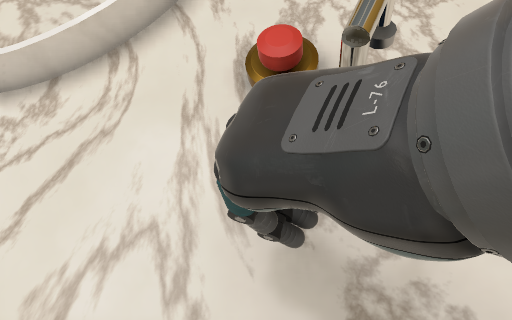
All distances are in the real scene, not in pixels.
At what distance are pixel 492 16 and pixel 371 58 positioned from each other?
29.3 centimetres

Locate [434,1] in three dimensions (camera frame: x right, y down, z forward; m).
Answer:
(0.181, -0.161, 0.377)

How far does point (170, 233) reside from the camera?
0.960 ft

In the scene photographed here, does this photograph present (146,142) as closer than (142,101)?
Yes

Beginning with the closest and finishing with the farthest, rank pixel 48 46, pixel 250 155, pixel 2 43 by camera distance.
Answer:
pixel 250 155 < pixel 48 46 < pixel 2 43

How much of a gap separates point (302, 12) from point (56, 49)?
0.840 ft

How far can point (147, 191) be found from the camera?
1.030 ft

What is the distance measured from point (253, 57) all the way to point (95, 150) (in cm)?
16.9

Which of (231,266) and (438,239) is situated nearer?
(438,239)

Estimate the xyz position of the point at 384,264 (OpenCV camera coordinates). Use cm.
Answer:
(9.0, 7.3, 26.0)

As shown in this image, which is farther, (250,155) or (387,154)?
(250,155)

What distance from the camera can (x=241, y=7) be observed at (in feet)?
1.350

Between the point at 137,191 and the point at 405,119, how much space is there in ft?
0.856

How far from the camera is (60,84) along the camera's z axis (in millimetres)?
391

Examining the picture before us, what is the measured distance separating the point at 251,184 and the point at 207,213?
0.168 metres

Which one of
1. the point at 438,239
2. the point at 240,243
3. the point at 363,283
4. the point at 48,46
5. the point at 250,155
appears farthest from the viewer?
the point at 48,46

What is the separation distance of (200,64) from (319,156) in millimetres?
290

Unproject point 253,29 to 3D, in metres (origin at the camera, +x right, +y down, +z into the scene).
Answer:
(-0.003, -0.138, 0.392)

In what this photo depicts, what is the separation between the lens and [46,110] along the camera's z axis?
37.5 centimetres

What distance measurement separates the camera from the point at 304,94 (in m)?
0.135

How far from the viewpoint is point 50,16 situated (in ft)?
1.477

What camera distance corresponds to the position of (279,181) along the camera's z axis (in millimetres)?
127

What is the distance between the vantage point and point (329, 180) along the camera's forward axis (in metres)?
0.111
